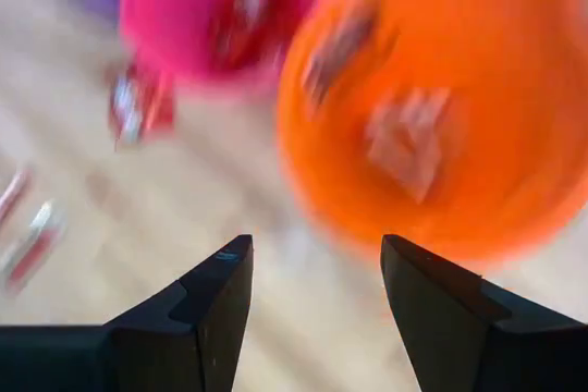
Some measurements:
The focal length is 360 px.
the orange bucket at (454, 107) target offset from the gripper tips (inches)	right: 5; up: 1; forward: 8
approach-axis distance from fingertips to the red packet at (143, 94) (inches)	11
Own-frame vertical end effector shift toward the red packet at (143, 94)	up
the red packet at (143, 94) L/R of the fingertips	left
